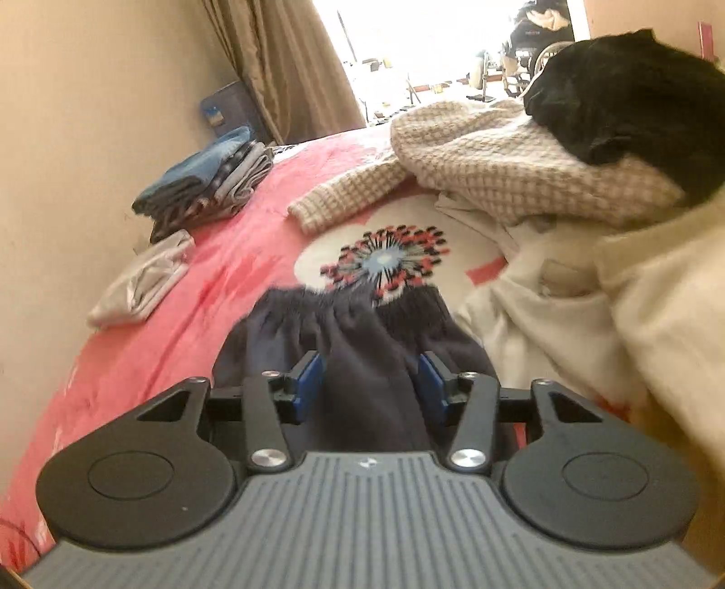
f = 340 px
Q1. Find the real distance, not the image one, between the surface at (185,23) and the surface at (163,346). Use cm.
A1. 196.1 cm.

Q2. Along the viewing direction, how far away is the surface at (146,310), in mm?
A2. 393 mm.

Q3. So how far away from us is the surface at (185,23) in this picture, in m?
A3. 1.245 m.

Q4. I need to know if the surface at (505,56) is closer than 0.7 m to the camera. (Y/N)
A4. N.

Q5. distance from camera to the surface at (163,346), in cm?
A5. 32.2 cm.

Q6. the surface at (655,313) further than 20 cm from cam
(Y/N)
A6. N.

